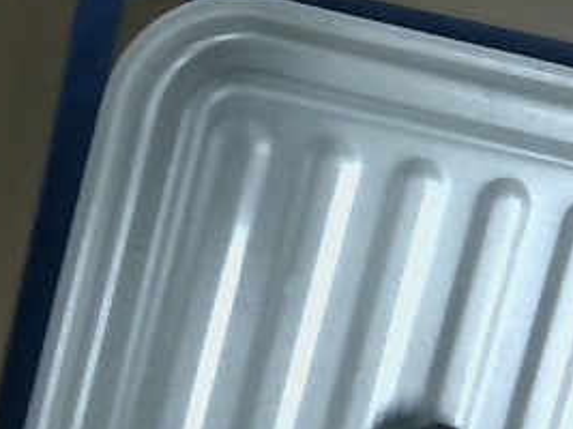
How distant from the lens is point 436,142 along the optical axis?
21.8cm

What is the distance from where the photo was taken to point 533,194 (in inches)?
8.70

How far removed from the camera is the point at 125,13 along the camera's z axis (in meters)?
0.211

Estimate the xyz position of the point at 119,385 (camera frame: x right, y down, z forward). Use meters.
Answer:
(-0.037, 0.037, 0.223)

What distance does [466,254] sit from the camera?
223 mm

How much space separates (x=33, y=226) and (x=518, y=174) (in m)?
0.107

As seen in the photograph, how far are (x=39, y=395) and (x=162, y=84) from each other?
0.072 metres

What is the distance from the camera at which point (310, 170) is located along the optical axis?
0.217 meters

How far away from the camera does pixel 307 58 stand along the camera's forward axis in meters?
0.211

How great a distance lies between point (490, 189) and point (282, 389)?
0.064m

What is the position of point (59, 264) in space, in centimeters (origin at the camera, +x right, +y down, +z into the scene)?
(-5.0, 1.1, 22.0)

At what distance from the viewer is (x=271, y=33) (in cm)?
20.8

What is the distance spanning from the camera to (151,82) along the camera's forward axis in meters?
0.208

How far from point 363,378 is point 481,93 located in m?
0.069

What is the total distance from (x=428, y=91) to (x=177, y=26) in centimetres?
5.6

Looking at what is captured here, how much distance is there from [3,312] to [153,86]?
6.0 centimetres

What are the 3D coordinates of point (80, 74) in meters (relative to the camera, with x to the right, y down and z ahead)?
(-0.044, -0.030, 0.213)

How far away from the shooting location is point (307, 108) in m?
0.214
